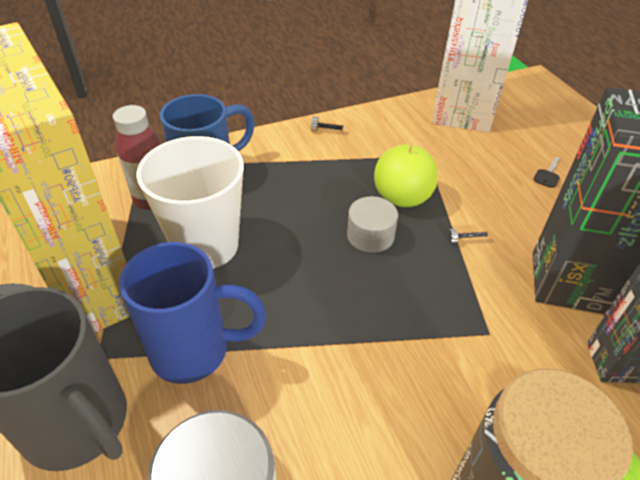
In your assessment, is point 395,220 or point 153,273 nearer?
point 153,273

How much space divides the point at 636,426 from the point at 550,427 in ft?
0.67

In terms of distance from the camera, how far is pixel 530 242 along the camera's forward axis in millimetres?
566

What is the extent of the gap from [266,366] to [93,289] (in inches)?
6.11

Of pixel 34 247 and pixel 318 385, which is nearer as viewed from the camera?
pixel 34 247

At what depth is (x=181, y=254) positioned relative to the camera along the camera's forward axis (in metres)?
0.43

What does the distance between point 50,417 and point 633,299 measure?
1.368 ft

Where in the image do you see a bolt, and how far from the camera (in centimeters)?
(318, 124), 68.3 centimeters

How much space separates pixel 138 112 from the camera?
0.53m

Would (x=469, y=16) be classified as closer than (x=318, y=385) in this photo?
No

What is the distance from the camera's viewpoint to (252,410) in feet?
1.43

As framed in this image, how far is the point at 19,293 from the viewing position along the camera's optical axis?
1.216 feet

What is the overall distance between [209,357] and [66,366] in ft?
0.41

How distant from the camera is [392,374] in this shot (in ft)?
1.50

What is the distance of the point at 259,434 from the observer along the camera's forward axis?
0.39 m

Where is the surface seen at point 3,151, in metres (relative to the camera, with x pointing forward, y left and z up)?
(0.336, 0.194, 0.054)

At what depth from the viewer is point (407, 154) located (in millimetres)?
561

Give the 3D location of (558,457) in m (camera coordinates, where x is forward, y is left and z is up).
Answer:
(0.270, -0.118, -0.107)
